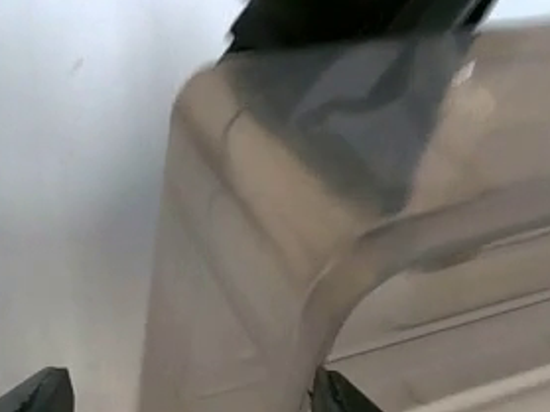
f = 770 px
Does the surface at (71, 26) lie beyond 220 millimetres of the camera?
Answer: yes
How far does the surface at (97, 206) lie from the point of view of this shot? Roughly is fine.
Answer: 468 millimetres
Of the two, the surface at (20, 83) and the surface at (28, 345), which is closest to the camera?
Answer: the surface at (28, 345)
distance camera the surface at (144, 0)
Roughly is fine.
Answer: 557 millimetres
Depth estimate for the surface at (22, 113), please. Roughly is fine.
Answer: 479 millimetres
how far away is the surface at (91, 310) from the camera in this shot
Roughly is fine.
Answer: 436 millimetres
